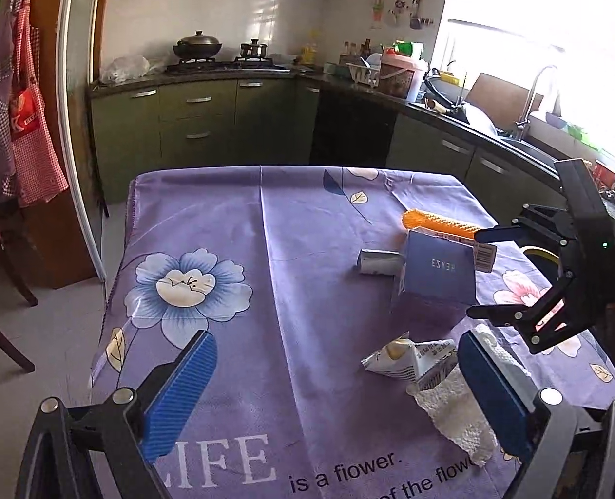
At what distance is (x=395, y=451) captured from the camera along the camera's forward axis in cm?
18.5

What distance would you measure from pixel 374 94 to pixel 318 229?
1104 millimetres

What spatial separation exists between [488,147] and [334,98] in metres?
0.90

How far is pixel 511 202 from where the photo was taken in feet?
2.71

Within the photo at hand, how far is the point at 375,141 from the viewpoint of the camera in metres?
1.31

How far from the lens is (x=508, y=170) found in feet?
2.64

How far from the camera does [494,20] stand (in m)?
1.04

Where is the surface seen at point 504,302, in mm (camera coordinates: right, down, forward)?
(256, 69, 328)

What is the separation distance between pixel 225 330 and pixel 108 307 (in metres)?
0.14

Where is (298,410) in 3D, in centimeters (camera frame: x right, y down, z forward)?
(-0.9, 12.5, 21.0)

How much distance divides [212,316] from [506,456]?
303mm

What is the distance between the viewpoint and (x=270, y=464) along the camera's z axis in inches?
6.76

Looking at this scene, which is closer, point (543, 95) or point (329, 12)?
point (543, 95)

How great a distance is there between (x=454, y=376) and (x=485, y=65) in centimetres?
175.3

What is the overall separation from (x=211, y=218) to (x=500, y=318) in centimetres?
37.0

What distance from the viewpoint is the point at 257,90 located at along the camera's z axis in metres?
1.62

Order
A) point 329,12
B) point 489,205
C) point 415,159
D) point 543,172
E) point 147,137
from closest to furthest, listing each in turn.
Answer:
point 543,172
point 489,205
point 415,159
point 147,137
point 329,12

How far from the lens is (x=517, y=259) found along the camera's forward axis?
0.41 m

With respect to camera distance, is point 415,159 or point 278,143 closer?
point 415,159

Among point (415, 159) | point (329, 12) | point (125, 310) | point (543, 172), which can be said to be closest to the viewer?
point (125, 310)

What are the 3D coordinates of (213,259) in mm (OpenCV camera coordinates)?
(-110, 12, 339)

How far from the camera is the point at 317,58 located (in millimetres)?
2070

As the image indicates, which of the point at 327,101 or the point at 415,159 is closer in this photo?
the point at 415,159
